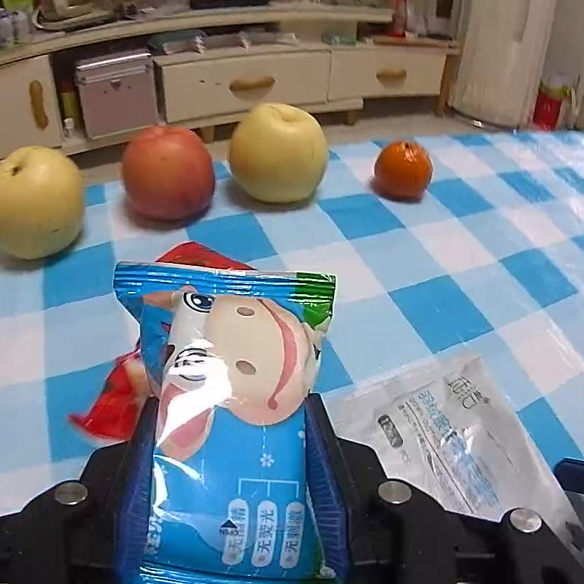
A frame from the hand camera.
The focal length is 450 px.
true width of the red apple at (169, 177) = 68mm
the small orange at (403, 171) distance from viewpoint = 343mm
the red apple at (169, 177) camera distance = 305mm
